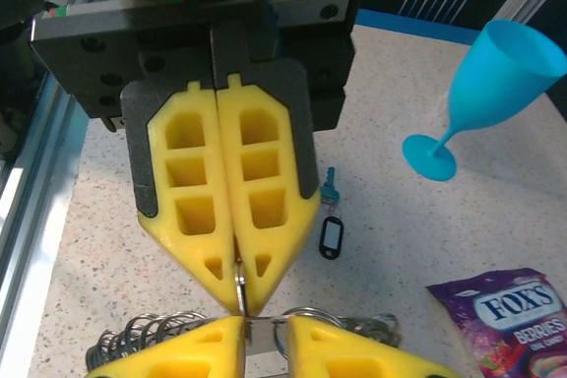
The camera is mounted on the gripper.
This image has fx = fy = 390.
which way does the black-tagged key at 330,233 need to move to get to the snack packet at 516,338? left or right?
=> right
Quick one: down or up in the image to get the gripper clear of the snack packet at 516,338?
=> up
To get the black-tagged key at 330,233 to the snack packet at 516,338, which way does it have to go in the frame: down or up?
=> down
